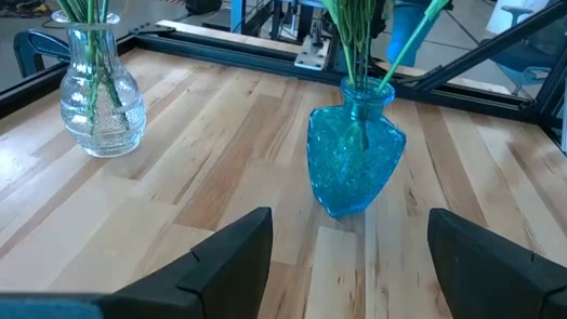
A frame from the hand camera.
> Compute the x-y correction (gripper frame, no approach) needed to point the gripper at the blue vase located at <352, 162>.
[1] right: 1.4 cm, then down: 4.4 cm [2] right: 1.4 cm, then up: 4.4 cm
1
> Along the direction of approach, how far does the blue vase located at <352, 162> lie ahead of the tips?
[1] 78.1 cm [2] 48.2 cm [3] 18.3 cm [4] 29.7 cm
3
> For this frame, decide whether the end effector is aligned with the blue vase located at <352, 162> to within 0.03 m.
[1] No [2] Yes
1
